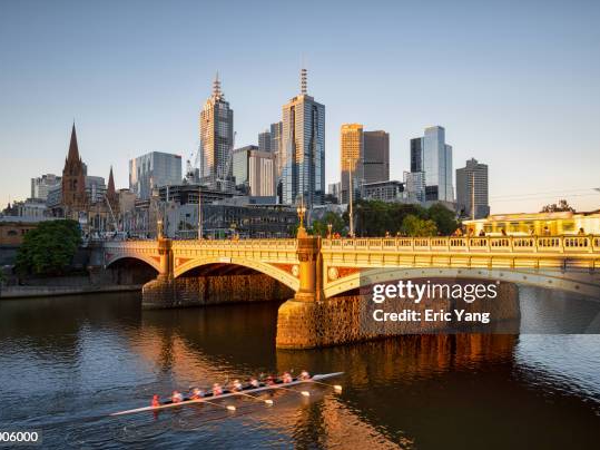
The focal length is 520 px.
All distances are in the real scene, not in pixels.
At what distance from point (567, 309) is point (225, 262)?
1506 inches

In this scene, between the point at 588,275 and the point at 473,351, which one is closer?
the point at 588,275

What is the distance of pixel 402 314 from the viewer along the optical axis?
48.2 metres

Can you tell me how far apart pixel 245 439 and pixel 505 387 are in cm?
1707

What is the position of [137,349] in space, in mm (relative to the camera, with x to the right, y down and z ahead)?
(-13760, 10518, 43579)

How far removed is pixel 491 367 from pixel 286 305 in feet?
51.4

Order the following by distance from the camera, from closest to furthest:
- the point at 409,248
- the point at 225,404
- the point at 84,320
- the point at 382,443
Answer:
the point at 382,443 < the point at 225,404 < the point at 409,248 < the point at 84,320

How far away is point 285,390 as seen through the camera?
101 ft

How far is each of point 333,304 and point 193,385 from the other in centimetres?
1337

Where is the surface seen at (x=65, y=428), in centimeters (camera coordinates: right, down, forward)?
(-1186, 1026, 2598)

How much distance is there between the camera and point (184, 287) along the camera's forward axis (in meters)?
67.4

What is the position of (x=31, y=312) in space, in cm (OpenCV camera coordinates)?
(-3254, 1061, 6239)

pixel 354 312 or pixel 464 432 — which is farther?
pixel 354 312

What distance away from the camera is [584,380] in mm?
32900

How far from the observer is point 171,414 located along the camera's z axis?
89.8ft

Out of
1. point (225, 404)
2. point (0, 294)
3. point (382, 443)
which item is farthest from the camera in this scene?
point (0, 294)

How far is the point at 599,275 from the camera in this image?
25.6 meters

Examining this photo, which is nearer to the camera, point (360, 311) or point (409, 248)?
point (409, 248)

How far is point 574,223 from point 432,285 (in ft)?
43.4

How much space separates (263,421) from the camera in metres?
26.9

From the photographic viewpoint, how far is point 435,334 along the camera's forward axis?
156 ft

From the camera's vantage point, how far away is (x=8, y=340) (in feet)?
153

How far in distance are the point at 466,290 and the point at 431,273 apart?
19.3 m
